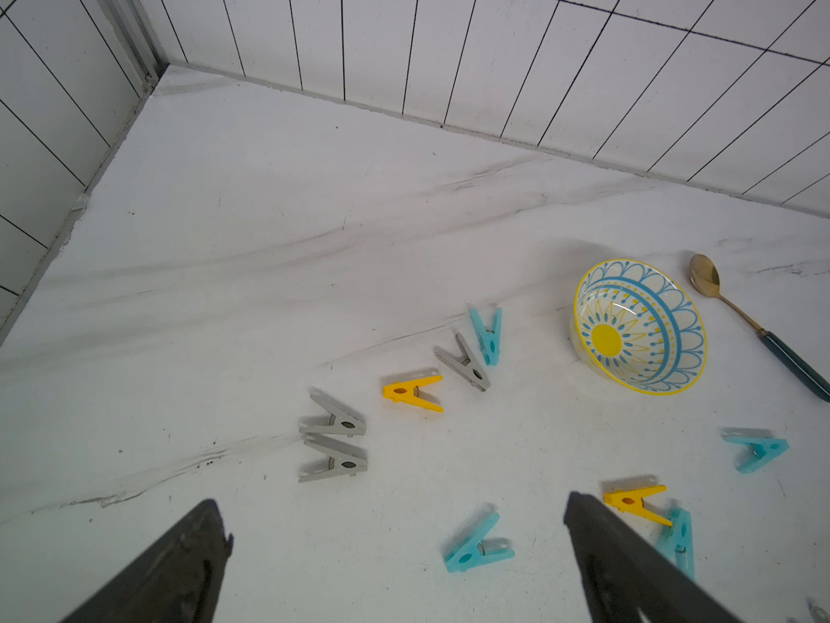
(1) In top-left-origin pixel coordinates, would checking whether the y of the teal-blue plastic clothespin near (469,556) exceeds the y of the yellow plastic clothespin near (403,392) return true?
Solution: Yes
(2) In image coordinates where y increases downward, which object has the smaller y value: the teal-blue plastic clothespin near (469,556) or the yellow plastic clothespin near (403,392)?
Solution: The yellow plastic clothespin
